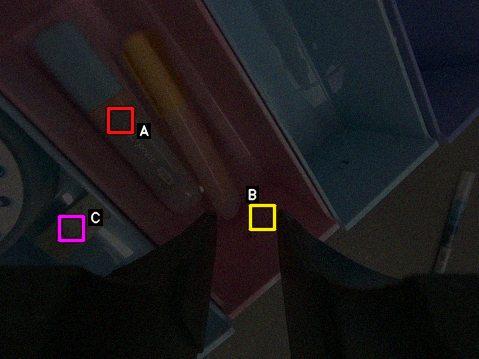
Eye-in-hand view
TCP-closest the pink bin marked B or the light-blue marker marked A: the pink bin
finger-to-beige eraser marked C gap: 10.0 centimeters
